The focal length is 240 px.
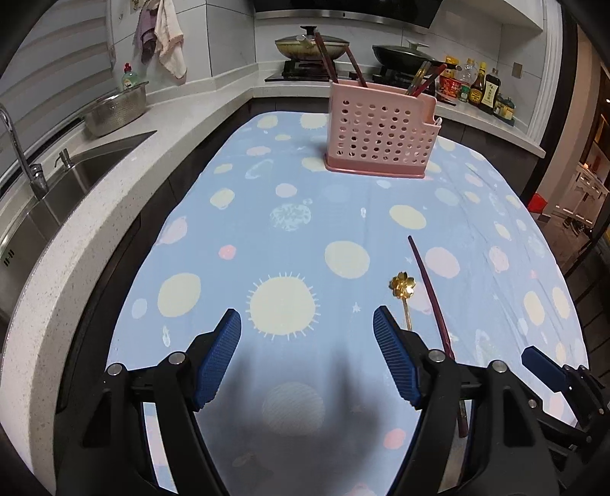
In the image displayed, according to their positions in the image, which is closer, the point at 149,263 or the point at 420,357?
the point at 420,357

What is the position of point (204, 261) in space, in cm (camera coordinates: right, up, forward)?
(-11.0, -1.5, 23.8)

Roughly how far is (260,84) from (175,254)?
2.365 ft

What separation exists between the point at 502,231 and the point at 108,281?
0.578 m

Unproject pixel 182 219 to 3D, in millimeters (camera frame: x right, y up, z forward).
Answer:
(-161, 36, 274)

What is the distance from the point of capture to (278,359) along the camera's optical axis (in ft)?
0.584

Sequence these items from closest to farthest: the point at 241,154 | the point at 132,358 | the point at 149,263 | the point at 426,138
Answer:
the point at 132,358, the point at 149,263, the point at 426,138, the point at 241,154

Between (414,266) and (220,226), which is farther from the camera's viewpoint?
(220,226)

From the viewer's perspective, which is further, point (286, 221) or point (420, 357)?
point (286, 221)

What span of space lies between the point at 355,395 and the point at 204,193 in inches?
12.18

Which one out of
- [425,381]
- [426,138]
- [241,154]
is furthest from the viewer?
[241,154]

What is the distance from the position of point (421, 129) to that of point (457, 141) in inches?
24.14

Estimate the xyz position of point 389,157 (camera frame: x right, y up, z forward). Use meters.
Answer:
(0.134, 0.145, 0.339)

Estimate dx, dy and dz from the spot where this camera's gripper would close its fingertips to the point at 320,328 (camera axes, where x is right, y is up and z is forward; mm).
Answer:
(13, -36, 67)

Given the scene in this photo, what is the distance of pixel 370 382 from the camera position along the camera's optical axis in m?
0.165

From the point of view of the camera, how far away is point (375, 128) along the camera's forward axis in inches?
11.89

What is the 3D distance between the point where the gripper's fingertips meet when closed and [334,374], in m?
0.083

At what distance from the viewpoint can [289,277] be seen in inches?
9.08

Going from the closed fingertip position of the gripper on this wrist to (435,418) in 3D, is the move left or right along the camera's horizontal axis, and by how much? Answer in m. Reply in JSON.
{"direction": "right", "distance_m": 0.037}

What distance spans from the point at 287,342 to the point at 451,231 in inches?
10.20

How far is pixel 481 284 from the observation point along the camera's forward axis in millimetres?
224

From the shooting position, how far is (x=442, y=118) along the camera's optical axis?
643 millimetres

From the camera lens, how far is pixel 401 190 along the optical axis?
337 mm

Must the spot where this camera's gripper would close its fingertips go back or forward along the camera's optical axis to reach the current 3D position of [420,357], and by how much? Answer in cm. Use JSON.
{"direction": "back", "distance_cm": 5.7}

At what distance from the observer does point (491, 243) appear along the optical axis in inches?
10.61

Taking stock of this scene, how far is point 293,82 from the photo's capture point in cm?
67.2

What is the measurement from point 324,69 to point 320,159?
74.5cm
